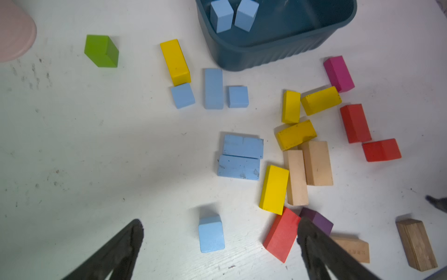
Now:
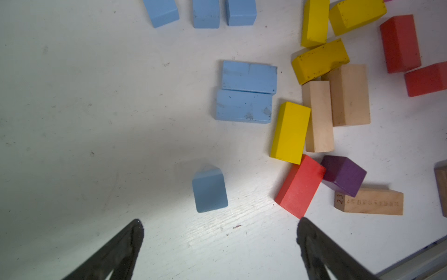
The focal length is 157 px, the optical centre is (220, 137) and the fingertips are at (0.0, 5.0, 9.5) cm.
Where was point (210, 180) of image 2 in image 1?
[212, 225]
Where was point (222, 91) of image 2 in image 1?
[223, 156]
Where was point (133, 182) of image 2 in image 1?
[151, 224]
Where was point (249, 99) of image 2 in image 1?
[243, 162]
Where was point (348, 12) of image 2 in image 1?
[313, 102]
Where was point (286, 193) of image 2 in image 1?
[271, 238]
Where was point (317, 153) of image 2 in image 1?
[295, 206]
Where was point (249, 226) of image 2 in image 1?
[242, 267]
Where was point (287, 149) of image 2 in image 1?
[272, 202]
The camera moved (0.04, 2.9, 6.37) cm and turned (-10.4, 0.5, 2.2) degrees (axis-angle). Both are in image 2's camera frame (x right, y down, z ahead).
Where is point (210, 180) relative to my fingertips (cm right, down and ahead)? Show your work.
In image 1: (212, 225)
Lens distortion: small, but non-square pixels can throw off triangulation
Depth by eye: about 14.6 cm
Right of the camera: about -0.9 cm
Down from the camera: about 3.7 cm
From the fingertips = (right, down, depth) - fingertips = (-0.9, 3.7, 14.6) - (0.0, 5.0, 9.5) = (-0.9, -1.3, 5.1) cm
Would the fingertips close on that exact spot? no
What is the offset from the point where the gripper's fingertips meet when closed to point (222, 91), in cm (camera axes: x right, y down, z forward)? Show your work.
In image 1: (223, 156)
Lens distortion: small, but non-square pixels can throw off triangulation
Depth by eye: about 16.5 cm
Right of the camera: about 0.1 cm
Down from the camera: about -4.6 cm
From the fingertips = (right, down, depth) - fingertips = (0.1, -4.6, 16.5) - (0.0, 5.0, 9.5) = (0.1, -9.6, 7.0) cm
Would the fingertips close on that exact spot? no
